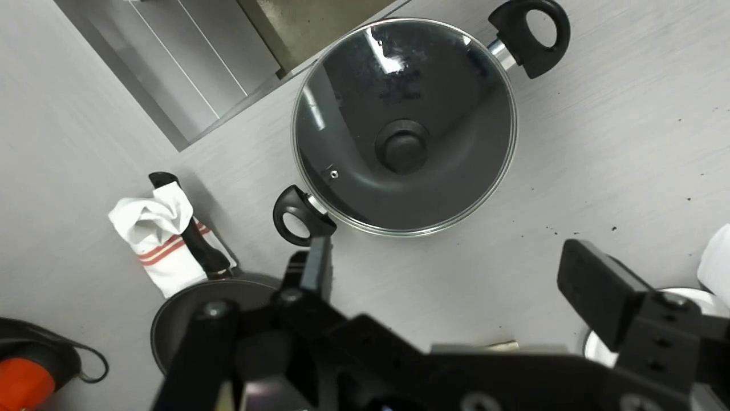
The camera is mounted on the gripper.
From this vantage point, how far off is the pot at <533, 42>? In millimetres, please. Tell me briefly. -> Along the camera's viewing axis, the pot at <533, 42> is 407 mm out.
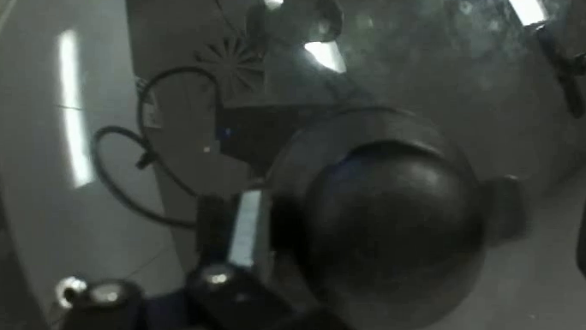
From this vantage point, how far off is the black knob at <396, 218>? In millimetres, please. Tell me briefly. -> Along the camera's viewing axis, the black knob at <396, 218> is 148 mm out.
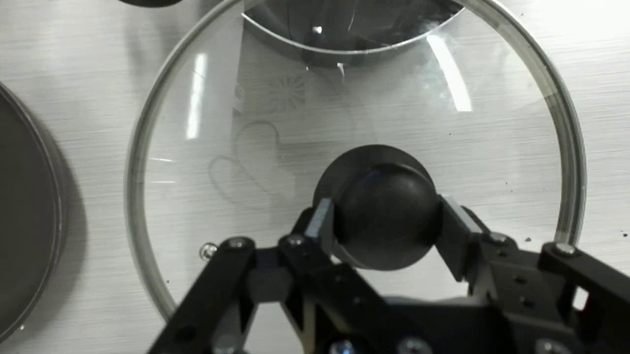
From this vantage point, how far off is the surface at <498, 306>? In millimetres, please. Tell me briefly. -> Along the camera's viewing axis, the surface at <498, 306> is 85 mm out.
